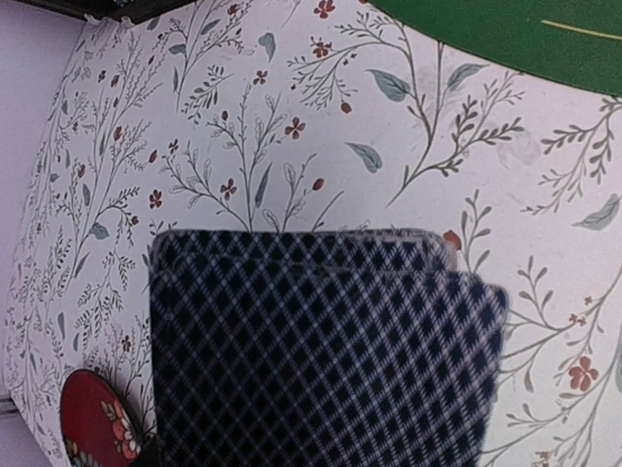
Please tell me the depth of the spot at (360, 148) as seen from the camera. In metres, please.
Maybe 0.213 metres.

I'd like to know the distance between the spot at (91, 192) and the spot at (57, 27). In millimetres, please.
Just about 294 millimetres.

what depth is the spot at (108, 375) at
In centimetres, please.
Roughly 30.6 centimetres.

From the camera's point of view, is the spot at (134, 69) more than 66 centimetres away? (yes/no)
no

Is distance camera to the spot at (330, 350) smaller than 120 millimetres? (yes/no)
yes

